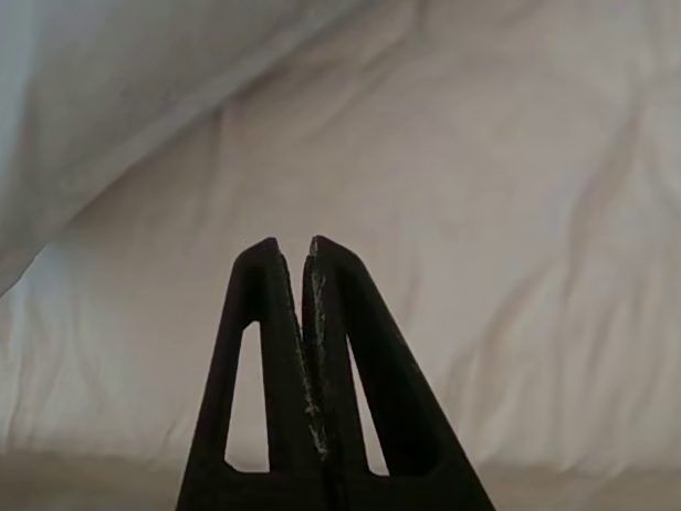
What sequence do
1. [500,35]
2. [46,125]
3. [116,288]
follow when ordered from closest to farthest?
[46,125]
[116,288]
[500,35]

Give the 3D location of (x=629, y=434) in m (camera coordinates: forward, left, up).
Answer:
(0.464, -0.176, -0.111)

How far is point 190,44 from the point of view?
42.7 cm

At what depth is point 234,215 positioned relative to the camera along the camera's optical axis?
19.80 inches

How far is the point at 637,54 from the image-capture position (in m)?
0.589

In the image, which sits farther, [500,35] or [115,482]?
[500,35]

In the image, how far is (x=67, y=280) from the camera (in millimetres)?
476

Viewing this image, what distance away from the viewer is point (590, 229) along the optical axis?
510mm

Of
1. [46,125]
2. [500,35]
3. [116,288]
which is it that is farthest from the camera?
[500,35]

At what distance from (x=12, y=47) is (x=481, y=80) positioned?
1.122ft

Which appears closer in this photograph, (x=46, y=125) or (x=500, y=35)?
(x=46, y=125)

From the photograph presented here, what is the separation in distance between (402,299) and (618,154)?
0.194 m

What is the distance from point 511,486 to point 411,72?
31.1cm

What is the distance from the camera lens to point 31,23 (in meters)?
0.388

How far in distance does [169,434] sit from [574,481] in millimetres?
259

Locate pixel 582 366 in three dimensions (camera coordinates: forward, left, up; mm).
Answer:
(471, -150, -71)

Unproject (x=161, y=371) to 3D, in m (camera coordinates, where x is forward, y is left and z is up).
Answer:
(0.461, 0.119, -0.076)

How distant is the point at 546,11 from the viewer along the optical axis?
0.607 meters

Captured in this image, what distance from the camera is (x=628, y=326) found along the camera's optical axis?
480 millimetres

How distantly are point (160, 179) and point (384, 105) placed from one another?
17.7 centimetres

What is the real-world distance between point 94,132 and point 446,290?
244mm

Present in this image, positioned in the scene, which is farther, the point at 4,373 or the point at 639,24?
the point at 639,24

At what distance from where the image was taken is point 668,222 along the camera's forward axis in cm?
51.6
